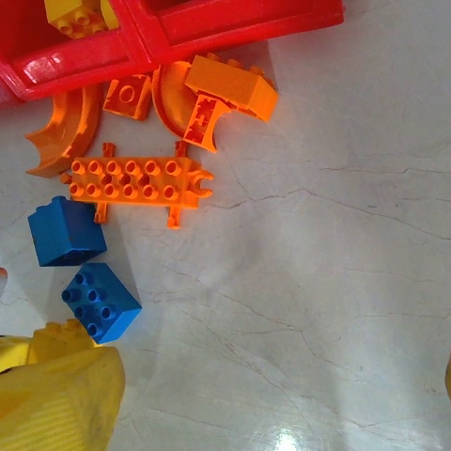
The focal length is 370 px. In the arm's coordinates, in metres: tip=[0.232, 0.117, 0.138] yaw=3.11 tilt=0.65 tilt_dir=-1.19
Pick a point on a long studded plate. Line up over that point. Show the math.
Long studded plate: pixel (137, 180)
Where the gripper would land: (349, 313)
Error right in the image ≈ -0.135 m
Error up in the image ≈ 0.087 m
Image right, in the arm's axes = (cos(yaw), sin(yaw)) = (cos(3.11), sin(3.11)) = (-1.000, 0.032)
Image up, in the arm's axes = (-sin(yaw), cos(yaw)) = (-0.032, -1.000)
Move = error right × image right + error up × image up = -0.135 × (-1.000, 0.032) + 0.087 × (-0.032, -1.000) = (0.132, -0.091) m
Target = tip + move = (0.232, 0.117) + (0.132, -0.091) = (0.364, 0.026) m
Distance to move = √(0.132² + (-0.091)²) = 0.160 m
Lined up before moving (within 0.02 m)? 0.160 ≥ 0.02, so no
